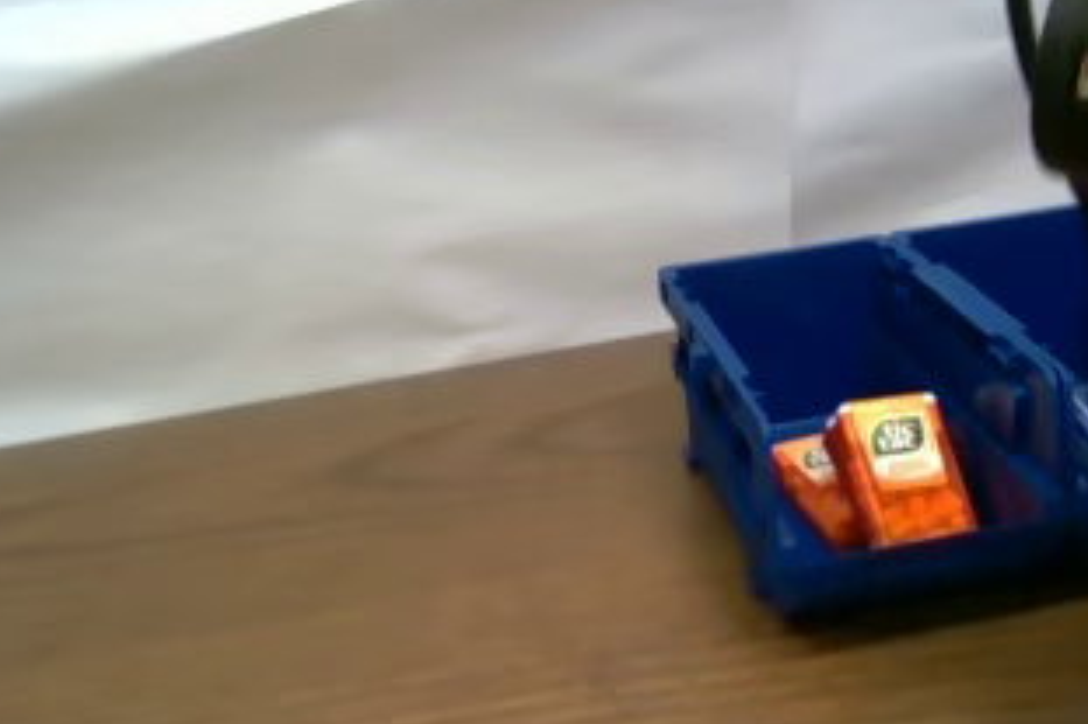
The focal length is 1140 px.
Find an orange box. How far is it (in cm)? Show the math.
Pixel: (890, 449)
Opposite edges: (873, 400), (922, 535)
Span in pixels = √((922 - 873)² + (535 - 400)²) = 144 px
Physical span ≈ 5.2 cm
Depth = focal length · physical span / span in pixels = 1140 · 5.2 / 144 = 41.2 cm
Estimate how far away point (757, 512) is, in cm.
38.7
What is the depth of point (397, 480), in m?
0.521
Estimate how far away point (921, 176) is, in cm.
60.7
